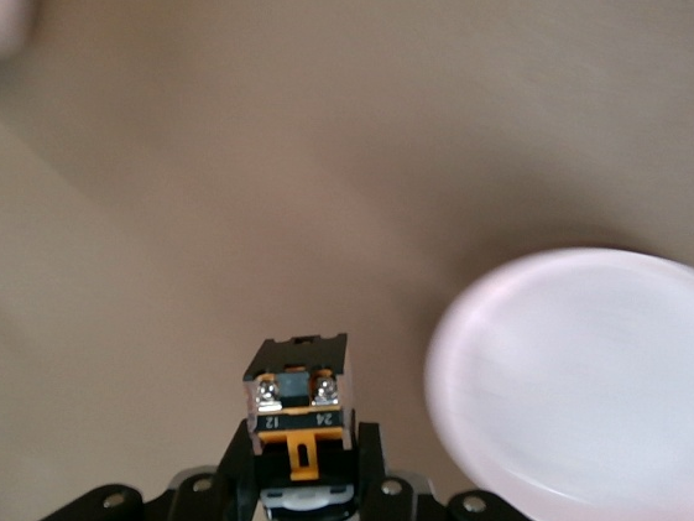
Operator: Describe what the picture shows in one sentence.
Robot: A black gripper holds a small electrical component with screw terminals above a plain beige surface, with a round, pale plate-like object to the right.
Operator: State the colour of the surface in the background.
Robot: The surface is a brownish beige.
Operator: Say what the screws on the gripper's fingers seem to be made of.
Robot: Shiny metal
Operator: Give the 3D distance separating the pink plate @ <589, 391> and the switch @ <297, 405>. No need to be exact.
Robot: 0.23 m
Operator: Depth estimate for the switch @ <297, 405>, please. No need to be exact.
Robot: 0.13 m
